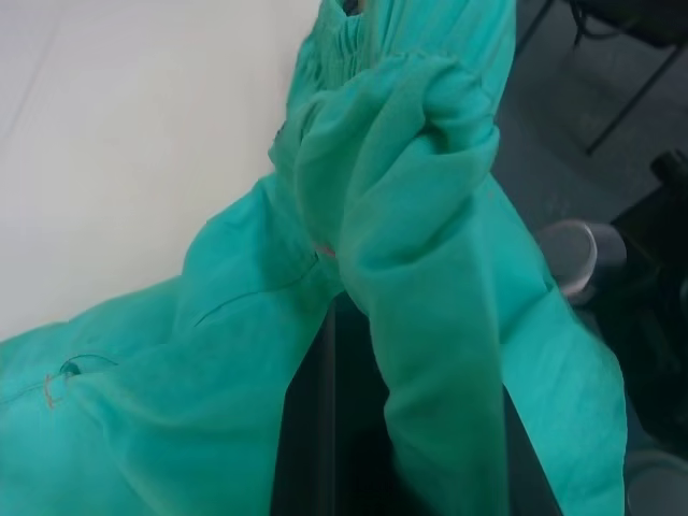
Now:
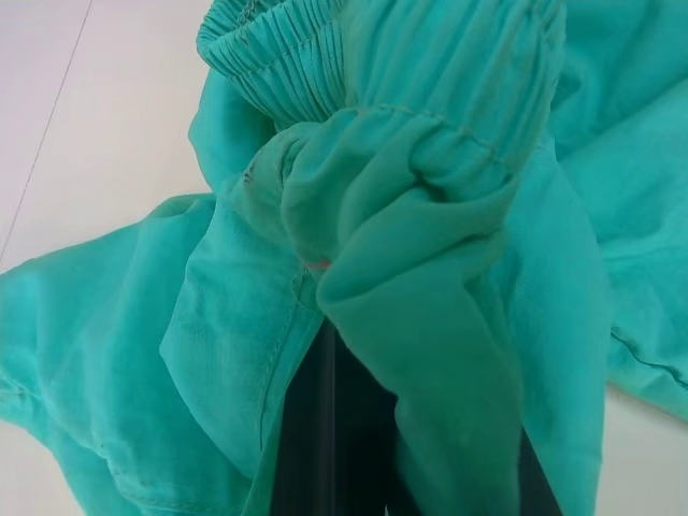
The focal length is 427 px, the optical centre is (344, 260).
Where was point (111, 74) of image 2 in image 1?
[32, 191]
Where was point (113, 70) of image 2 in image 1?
[34, 187]
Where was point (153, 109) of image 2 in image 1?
[72, 223]
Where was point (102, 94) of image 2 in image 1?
[23, 207]
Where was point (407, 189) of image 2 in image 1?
moved
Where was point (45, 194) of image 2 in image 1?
out of view
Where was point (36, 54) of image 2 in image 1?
out of view
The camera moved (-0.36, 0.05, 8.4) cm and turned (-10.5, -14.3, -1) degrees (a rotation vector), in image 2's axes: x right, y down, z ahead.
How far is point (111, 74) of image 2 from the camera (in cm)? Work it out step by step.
In image 1: (32, 191)
Lens distortion: too large to triangulate
Depth by eye ≈ 26.3 cm
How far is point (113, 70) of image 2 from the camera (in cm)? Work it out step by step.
In image 1: (34, 187)
Lens distortion: small
With the camera's turn undone = (34, 187) rotated by (10.5, 14.3, 1) degrees = (166, 114)
Parallax in x = 166 - 113 = 53 px
Pixels from centre = 166 - 344 = -178 px
Depth = (focal length × move right - pixels from centre × move ahead) / parallax = (427 × (-0.36) - (-178) × 8.4) / 53 = (-153.72 - (-1495.2)) / 53 = 1341.48 / 53 = 25.3 cm
